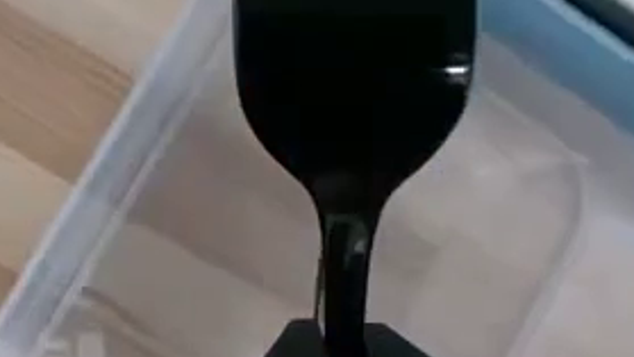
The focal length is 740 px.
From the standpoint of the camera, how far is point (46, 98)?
19.1cm

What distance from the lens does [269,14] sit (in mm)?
94

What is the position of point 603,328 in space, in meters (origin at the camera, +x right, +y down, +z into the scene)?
(0.085, 0.045, 0.223)

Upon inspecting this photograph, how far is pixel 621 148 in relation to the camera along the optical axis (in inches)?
8.88

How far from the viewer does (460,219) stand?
21.4 cm

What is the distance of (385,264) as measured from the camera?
209 mm

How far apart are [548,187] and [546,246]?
0.017m

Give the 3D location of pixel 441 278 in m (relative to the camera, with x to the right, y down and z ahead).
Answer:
(0.036, 0.029, 0.213)

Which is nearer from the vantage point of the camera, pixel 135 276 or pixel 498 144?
pixel 135 276

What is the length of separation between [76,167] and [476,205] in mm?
112

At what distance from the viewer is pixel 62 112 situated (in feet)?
0.629

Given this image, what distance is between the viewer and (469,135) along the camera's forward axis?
0.215 meters

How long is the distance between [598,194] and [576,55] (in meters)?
0.041

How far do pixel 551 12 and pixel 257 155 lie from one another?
9.0 centimetres

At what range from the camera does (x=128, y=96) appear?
7.71 inches

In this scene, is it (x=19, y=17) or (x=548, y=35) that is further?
(x=548, y=35)

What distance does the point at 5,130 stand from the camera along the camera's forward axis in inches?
7.42

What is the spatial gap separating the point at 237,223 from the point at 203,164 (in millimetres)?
18

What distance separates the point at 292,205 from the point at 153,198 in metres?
0.038

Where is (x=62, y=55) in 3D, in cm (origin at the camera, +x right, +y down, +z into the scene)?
(-6.7, -3.2, 19.2)
